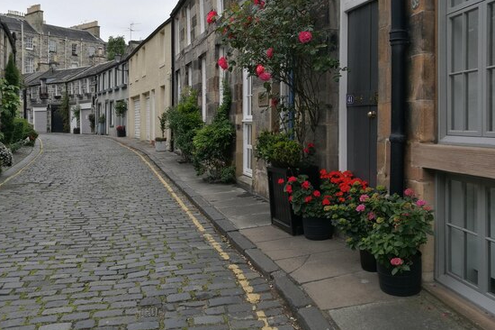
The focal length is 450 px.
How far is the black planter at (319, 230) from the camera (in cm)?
571.9
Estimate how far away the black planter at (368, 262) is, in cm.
453.5
